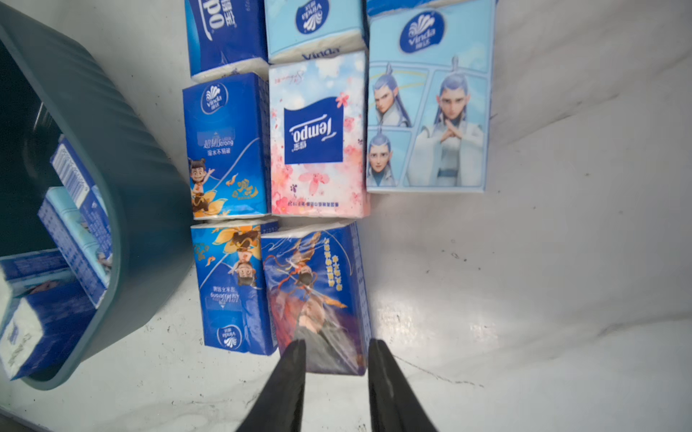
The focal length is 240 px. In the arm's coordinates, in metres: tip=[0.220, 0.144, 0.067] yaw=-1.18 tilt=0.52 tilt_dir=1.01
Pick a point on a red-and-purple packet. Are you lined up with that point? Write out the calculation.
Red-and-purple packet: at (314, 292)
Spot straight below the gripper: (354, 321)
Offset right in the image ≈ -0.021 m
Offset up in the image ≈ 0.012 m
Image right, in the arm's axes = (cos(yaw), sin(yaw)) = (cos(-1.18), sin(-1.18)) = (0.381, -0.925)
Image up, in the arm's axes = (-sin(yaw), cos(yaw)) = (0.925, 0.381)
Move = offset right × image right + offset up × image up = -0.021 × (0.381, -0.925) + 0.012 × (0.925, 0.381) = (0.003, 0.024) m
Goal = tip + move = (0.220, 0.144) + (0.003, 0.024) = (0.223, 0.168) m
Distance to move = √(0.003² + 0.024²) = 0.024 m
Lined up (within 0.02 m)? 0.024 ≥ 0.02, so no
